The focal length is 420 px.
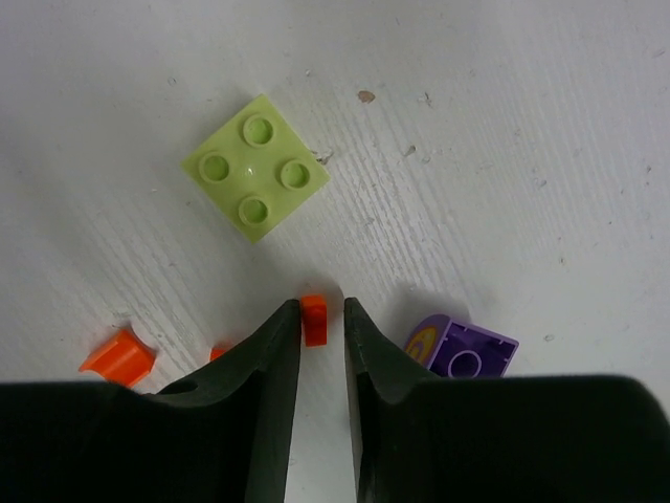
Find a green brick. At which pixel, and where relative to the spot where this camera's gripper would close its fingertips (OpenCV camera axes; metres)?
(253, 169), offset (-0.019, -0.044, -0.030)

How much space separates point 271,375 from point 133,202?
7.5cm

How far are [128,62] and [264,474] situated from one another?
0.393 feet

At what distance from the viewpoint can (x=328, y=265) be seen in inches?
5.94

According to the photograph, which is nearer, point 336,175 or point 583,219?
point 336,175

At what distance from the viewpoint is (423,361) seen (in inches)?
5.75

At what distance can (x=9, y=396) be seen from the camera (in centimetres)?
3.3

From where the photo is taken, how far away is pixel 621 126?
0.16m

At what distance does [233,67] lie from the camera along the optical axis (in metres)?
0.13

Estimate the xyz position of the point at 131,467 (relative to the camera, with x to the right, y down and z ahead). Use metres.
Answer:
(-0.020, 0.021, 0.041)

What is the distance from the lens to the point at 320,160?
0.14 metres

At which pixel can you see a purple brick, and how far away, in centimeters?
(471, 351), 14.7 centimeters

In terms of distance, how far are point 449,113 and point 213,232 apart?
0.304ft

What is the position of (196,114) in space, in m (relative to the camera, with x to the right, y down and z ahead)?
(-0.044, -0.044, 0.130)

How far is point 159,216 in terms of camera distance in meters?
0.14

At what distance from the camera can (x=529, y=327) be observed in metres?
0.18

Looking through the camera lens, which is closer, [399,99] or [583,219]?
[399,99]

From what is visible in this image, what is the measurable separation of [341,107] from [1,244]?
116 millimetres

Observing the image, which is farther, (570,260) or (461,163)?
(570,260)
